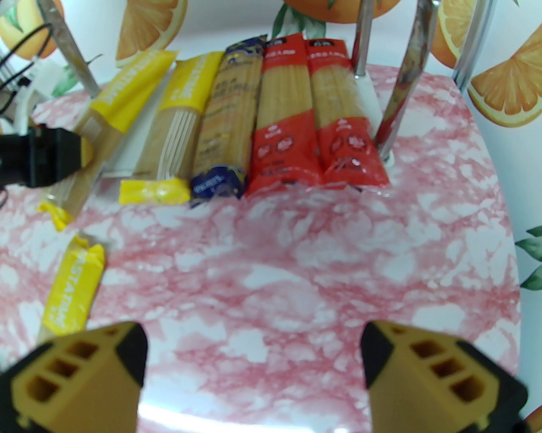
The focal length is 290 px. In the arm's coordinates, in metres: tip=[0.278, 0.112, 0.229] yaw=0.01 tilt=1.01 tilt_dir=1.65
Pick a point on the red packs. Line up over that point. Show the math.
Red packs: at (283, 119)
Where the gripper would land: (279, 350)
Offset right in the image: about 0.017 m
Offset up in the image: about 0.220 m
Image right, in the arm's axes = (cos(yaw), sin(yaw)) = (cos(0.01), sin(0.01)) = (1.000, 0.010)
Image up, in the arm's axes = (-sin(yaw), cos(yaw)) = (-0.010, 1.000)
Move = offset right * image right + offset up * image up = 0.017 * (1.000, 0.010) + 0.220 * (-0.010, 1.000) = (0.015, 0.220) m
New position = tip + move = (0.278, 0.112) + (0.015, 0.220) = (0.293, 0.332) m
Distance to move = sqrt(0.015^2 + 0.220^2) = 0.221 m
Lined up to begin with (within 0.02 m)? 0.221 >= 0.02, so no
